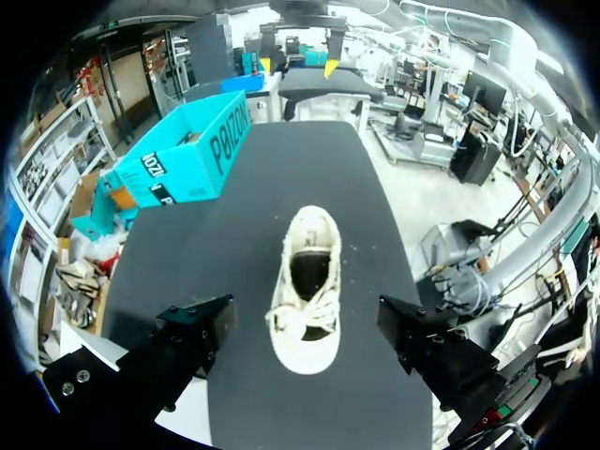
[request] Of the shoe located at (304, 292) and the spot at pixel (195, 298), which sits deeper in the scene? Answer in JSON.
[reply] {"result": "spot at pixel (195, 298)"}
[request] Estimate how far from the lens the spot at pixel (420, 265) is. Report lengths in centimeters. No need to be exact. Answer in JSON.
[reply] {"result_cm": 100}
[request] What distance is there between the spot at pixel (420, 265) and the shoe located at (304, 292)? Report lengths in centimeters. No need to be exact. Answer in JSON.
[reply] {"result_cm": 101}
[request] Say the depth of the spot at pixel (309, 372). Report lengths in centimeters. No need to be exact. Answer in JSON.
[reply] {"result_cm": 21}
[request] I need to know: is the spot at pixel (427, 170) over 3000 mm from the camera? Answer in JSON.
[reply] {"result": false}
